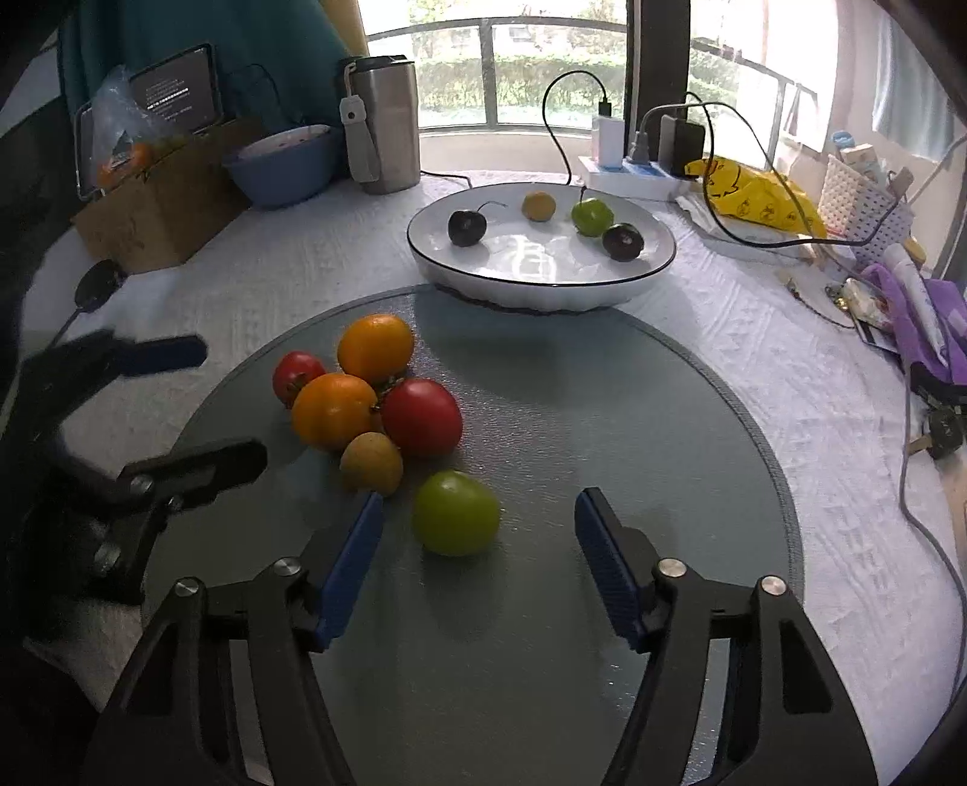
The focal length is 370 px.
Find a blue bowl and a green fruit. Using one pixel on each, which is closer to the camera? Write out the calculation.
Blue bowl: pixel (284, 161), depth ≈ 30.8 cm
Green fruit: pixel (457, 513), depth ≈ 11.1 cm
Comparison: 11.1 < 30.8
Closer: green fruit
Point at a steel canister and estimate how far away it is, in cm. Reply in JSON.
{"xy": [384, 121], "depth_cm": 29.5}
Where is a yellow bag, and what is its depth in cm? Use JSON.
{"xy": [756, 194], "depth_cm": 22.4}
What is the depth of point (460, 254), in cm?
24.3
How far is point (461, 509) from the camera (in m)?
0.112
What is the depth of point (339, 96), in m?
0.277
